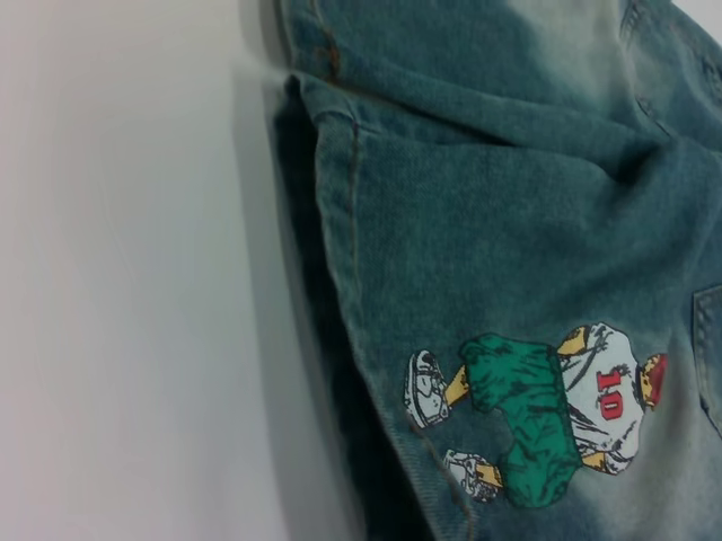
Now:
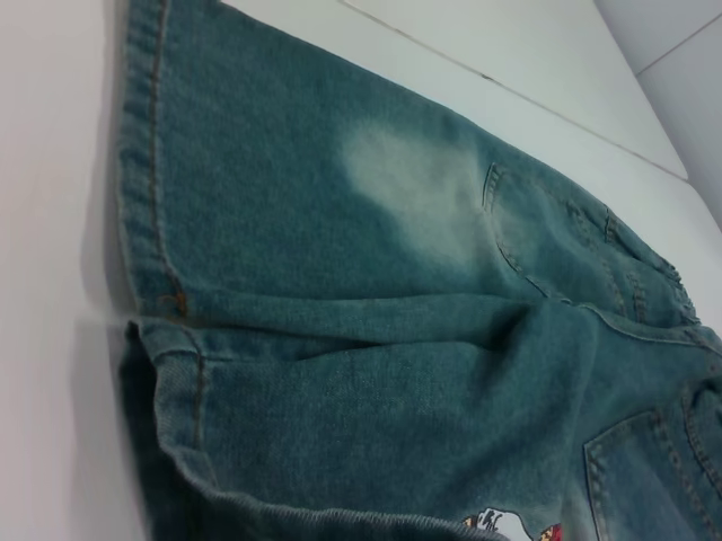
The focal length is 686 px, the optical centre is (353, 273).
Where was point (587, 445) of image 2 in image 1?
[696, 295]
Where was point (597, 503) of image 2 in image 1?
[700, 349]
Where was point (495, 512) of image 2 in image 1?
[607, 328]
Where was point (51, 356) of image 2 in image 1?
[214, 90]
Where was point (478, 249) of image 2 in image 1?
[612, 85]
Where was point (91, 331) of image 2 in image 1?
[249, 77]
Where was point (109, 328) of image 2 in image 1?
[264, 78]
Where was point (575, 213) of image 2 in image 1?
[710, 71]
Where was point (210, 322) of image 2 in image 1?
[359, 87]
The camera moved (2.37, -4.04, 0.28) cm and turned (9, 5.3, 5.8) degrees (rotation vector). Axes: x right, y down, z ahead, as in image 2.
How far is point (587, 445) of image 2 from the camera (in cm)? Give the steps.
In image 1: (696, 295)
Lens distortion: small
Corrected for the turn = (696, 295) rotated by (-9, -5.3, -5.8) degrees = (630, 370)
Shift in y = 370 - 445 = -75 px
Pixels from centre = 370 - 273 = 97 px
Depth = (focal length * move down - pixels from centre * move ahead) / shift = (686 * (-4.04) - 97 * 0.28) / (-75) = (-2771.44 - 27.16) / (-75) = -2798.6 / (-75) = 37.3 cm
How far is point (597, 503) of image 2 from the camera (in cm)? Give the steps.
In image 1: (700, 349)
Lens distortion: small
Corrected for the turn = (700, 349) rotated by (-9, -5.3, -5.8) degrees = (642, 423)
Shift in y = 423 - 503 = -80 px
Pixels from centre = 423 - 273 = 150 px
Depth = (focal length * move down - pixels from centre * move ahead) / shift = (686 * (-4.04) - 150 * 0.28) / (-80) = (-2771.44 - 42) / (-80) = -2813.44 / (-80) = 35.2 cm
